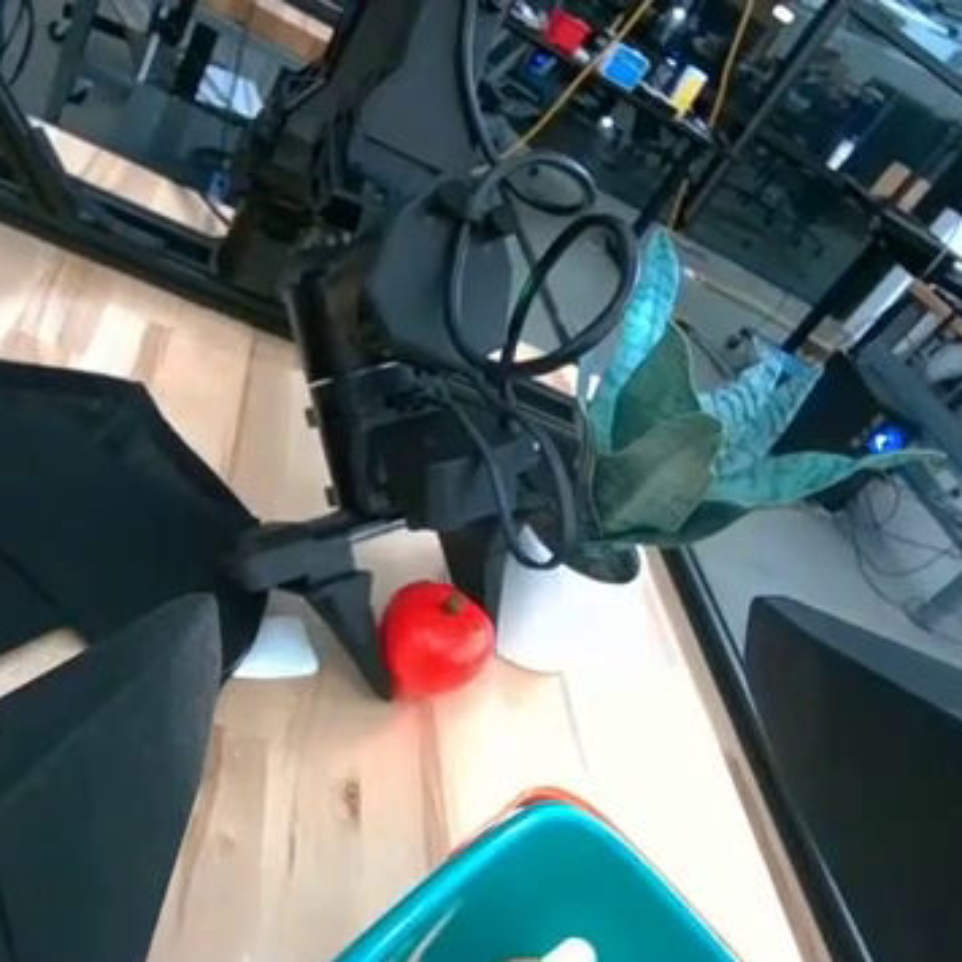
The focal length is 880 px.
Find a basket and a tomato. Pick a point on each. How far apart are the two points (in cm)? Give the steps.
Basket: at (547, 890), depth ~ 31.9 cm
Tomato: at (439, 630), depth ~ 41.7 cm
Gap in the image plane ~ 8.7 cm
Depth gap = 41.7 - 31.9 = 9.8 cm
Straight-line distance = sqrt(gap in the image plane**2 + depth gap**2) = sqrt(8.7**2 + 9.8**2) = 13.1 cm
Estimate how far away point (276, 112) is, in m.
0.573
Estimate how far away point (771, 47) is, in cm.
442.4
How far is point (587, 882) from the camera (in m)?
0.317
